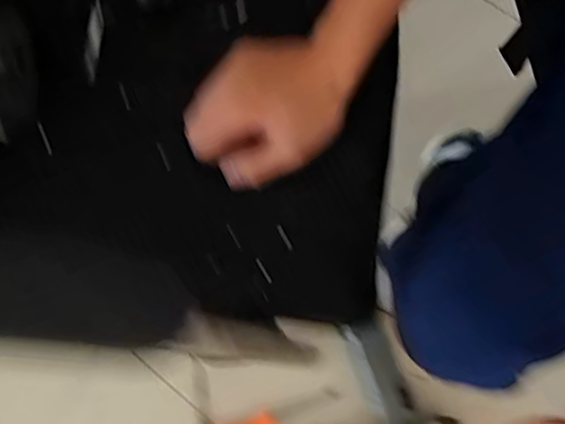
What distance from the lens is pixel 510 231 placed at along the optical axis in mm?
372

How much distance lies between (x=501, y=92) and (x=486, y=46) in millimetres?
105

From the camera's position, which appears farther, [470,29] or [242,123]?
[470,29]

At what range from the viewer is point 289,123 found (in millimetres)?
398

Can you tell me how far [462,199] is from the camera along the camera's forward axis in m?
0.402

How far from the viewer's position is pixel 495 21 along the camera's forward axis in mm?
1196

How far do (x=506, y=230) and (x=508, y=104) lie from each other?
3.174 feet

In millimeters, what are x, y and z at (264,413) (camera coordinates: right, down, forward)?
(-25, 280, 817)

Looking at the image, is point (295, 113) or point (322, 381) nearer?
point (295, 113)

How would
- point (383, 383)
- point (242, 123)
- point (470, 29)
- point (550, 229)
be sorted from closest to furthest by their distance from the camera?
point (550, 229) < point (242, 123) < point (383, 383) < point (470, 29)

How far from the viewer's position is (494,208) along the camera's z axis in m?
0.384

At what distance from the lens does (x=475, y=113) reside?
4.152ft

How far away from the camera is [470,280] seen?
0.368 meters

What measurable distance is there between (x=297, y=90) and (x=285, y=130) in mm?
28

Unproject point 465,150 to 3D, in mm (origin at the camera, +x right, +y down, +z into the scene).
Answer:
(220, -74, 700)

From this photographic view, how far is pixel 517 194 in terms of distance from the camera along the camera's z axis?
0.380 m

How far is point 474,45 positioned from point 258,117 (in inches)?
38.01

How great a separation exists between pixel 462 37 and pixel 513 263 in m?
0.965

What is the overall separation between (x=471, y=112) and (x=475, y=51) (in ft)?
0.421

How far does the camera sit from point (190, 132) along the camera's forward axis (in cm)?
41.9

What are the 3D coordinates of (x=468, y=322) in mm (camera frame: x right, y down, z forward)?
(115, 68, 360)

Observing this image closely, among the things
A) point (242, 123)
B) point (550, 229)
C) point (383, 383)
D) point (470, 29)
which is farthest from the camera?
point (470, 29)
